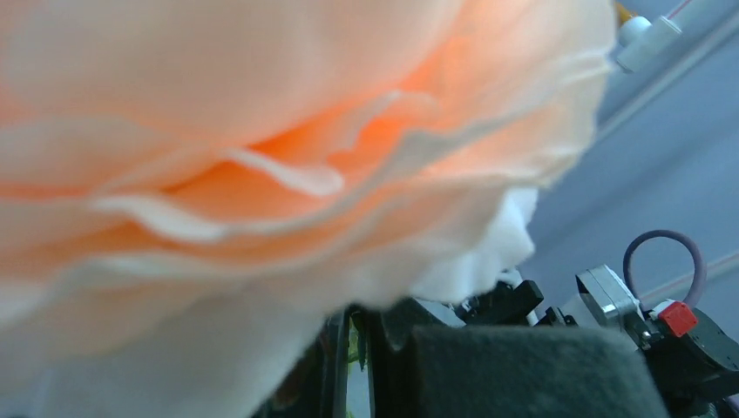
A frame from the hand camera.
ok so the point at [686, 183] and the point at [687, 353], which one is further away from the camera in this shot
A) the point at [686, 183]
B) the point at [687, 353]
A)
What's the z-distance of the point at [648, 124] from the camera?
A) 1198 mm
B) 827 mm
B)
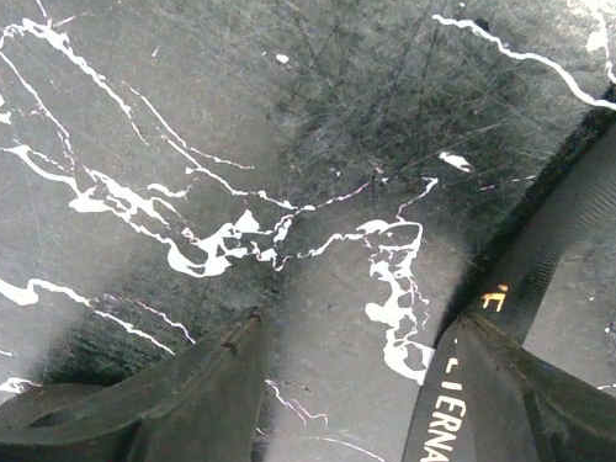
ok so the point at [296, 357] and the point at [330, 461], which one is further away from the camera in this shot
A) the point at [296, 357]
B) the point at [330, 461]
B)
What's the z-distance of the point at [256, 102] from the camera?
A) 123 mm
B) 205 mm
A)
